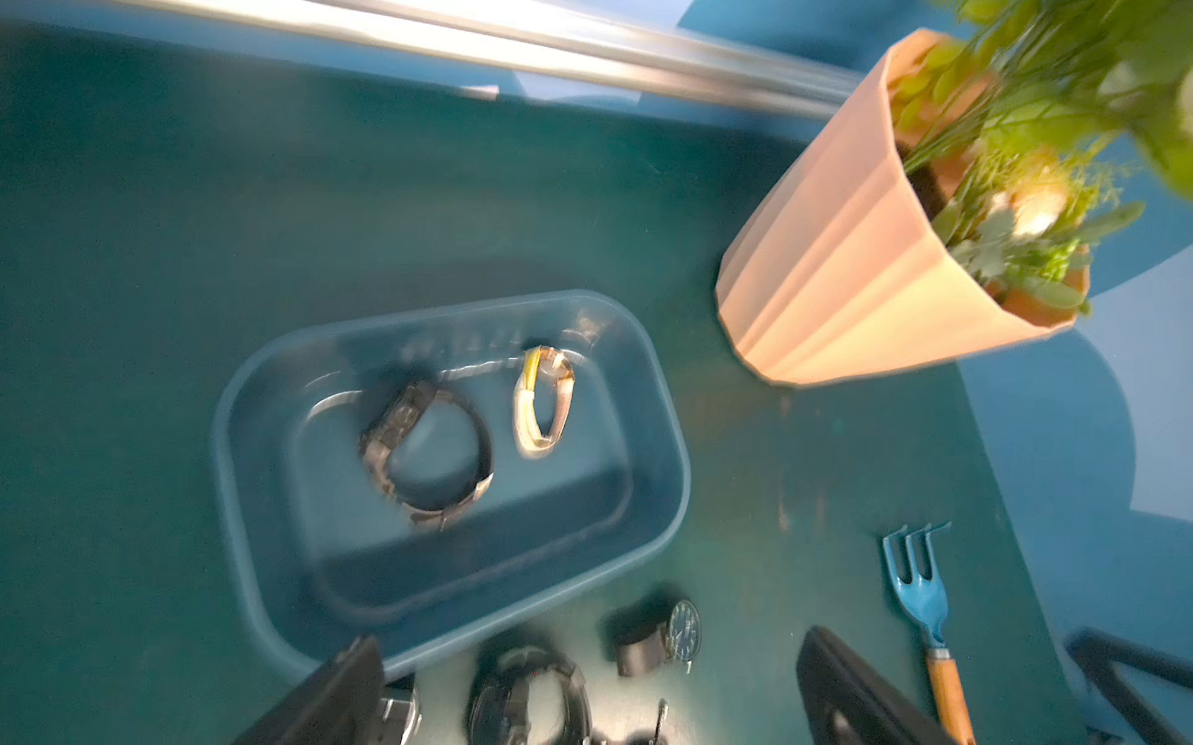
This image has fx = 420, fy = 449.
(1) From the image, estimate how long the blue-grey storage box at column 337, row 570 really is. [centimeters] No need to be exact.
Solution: It measures roughly 24 centimeters.
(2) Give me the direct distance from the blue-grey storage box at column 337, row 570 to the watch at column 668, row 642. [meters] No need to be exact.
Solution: Best guess: 0.22 meters.
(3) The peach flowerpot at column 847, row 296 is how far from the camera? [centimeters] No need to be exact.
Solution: About 27 centimeters.
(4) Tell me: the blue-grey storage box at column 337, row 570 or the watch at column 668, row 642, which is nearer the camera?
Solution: The blue-grey storage box, by the look of it.
